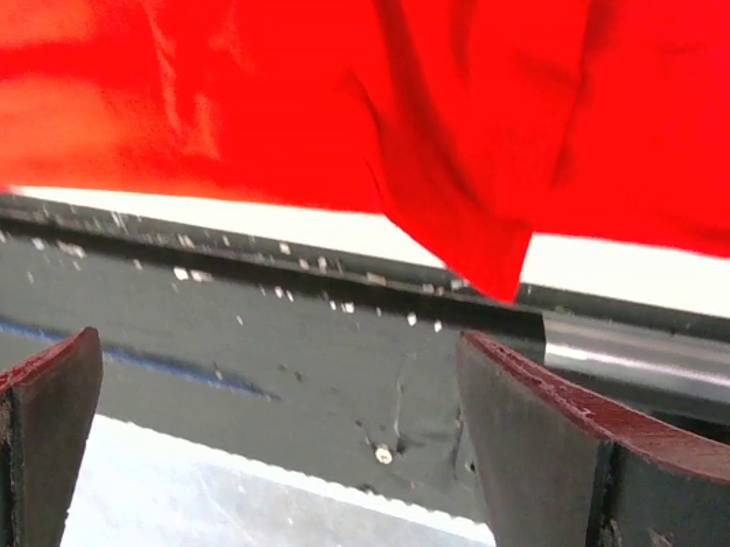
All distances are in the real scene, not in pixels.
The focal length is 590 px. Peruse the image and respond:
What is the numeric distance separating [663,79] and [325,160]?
0.100 m

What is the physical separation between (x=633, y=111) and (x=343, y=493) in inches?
8.99

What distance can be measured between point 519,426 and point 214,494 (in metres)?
0.281

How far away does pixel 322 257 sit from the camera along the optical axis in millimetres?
233

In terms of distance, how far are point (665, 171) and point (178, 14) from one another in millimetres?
155

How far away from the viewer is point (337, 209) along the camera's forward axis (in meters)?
0.214

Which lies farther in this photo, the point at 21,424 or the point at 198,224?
the point at 198,224

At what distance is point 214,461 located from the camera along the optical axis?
0.326 meters

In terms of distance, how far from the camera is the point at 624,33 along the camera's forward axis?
160 millimetres

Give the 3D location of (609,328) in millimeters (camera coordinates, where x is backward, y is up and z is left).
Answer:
(-221, -19, -86)

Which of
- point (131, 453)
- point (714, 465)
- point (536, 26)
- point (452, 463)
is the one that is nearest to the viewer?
point (714, 465)

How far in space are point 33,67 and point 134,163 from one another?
0.166 ft

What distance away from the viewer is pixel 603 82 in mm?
168

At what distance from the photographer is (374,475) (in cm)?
29.3

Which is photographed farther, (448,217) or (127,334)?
(127,334)

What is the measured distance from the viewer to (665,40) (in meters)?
0.159

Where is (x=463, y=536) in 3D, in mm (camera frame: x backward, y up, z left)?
(-306, -132, -48)

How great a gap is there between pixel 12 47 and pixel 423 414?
221mm

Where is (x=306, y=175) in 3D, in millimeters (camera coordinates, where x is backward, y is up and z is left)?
(-208, 35, 21)

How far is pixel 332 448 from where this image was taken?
290mm

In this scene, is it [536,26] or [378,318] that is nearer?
[536,26]

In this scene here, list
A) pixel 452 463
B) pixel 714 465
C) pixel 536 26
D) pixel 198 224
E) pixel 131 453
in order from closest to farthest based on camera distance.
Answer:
pixel 714 465 < pixel 536 26 < pixel 198 224 < pixel 452 463 < pixel 131 453

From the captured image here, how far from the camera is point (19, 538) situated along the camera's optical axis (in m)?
0.097
